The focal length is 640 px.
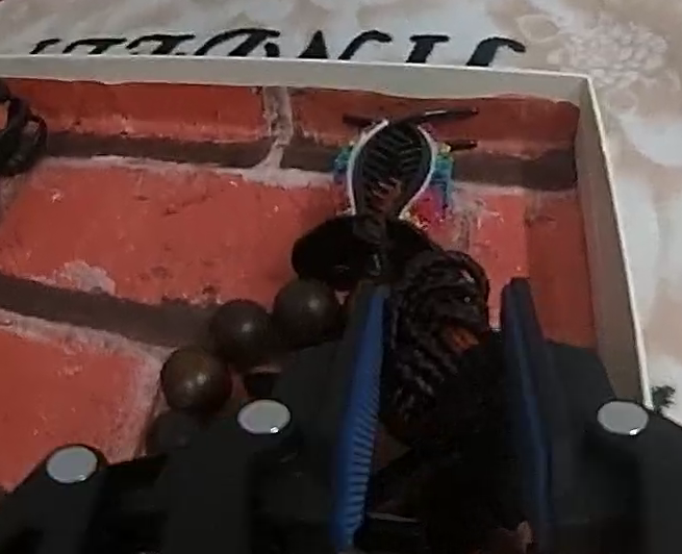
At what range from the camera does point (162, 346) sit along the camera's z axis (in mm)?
193

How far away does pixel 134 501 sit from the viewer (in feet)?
0.26

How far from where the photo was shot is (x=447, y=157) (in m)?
0.21

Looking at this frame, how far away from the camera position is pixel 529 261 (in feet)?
0.65

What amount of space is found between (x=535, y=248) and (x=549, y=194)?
27 millimetres

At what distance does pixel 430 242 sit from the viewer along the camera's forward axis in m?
0.17

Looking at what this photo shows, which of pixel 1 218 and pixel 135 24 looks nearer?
pixel 1 218

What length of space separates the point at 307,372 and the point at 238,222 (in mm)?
131

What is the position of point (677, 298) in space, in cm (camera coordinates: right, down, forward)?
(10.4, 1.1, 18.2)

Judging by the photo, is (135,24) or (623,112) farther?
(135,24)

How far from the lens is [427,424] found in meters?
0.12

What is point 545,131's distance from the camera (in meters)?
0.23

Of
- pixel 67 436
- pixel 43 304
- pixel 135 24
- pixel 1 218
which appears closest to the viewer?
pixel 67 436

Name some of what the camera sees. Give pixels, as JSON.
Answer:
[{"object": "black braided cord", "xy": [433, 332]}]

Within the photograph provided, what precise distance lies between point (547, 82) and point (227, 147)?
127 mm

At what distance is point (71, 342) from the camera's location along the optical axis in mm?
195

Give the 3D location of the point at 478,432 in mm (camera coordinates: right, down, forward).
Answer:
(26, 31, 123)

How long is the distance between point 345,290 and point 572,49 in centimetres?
17.4
